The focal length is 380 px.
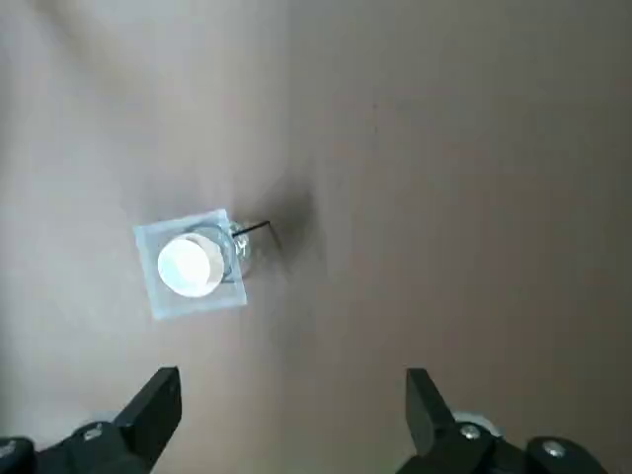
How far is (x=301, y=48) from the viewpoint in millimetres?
575

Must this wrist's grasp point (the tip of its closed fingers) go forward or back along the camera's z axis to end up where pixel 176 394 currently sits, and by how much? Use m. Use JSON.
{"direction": "back", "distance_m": 0.018}

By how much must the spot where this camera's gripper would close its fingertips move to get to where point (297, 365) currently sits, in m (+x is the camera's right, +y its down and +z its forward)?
(-0.024, 0.156, 0.477)

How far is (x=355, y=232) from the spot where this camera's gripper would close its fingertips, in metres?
0.453

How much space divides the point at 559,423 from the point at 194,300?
0.599 m

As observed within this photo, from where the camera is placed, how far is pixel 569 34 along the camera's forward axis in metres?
0.542

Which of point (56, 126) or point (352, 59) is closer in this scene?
point (352, 59)

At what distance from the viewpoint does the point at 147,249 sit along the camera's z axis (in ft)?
1.625

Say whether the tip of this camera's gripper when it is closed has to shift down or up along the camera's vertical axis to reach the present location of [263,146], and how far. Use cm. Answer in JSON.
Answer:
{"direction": "up", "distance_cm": 19.8}

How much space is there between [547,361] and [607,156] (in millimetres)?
324

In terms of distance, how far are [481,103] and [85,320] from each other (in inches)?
28.88

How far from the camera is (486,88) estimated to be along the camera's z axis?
1.834ft

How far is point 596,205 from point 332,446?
566mm

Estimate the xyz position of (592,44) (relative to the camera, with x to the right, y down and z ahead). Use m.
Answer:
(0.391, -0.276, 0.541)

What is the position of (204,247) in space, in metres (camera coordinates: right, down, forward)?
(-0.144, 0.011, 0.491)

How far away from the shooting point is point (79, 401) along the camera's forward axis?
674 millimetres

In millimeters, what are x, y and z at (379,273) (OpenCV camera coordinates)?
(98, 54, 603)

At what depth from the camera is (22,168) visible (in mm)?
633

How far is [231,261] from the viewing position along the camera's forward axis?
0.492 m

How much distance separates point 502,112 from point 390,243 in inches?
9.99

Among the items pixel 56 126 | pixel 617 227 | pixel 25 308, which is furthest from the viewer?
pixel 25 308

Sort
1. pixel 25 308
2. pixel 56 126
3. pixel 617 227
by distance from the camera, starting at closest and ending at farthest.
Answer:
pixel 617 227, pixel 56 126, pixel 25 308

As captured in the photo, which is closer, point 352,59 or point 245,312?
point 352,59

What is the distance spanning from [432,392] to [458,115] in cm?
53.4

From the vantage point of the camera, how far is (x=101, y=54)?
0.602 meters

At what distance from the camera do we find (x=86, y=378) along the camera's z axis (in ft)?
2.189

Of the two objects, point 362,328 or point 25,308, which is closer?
point 362,328
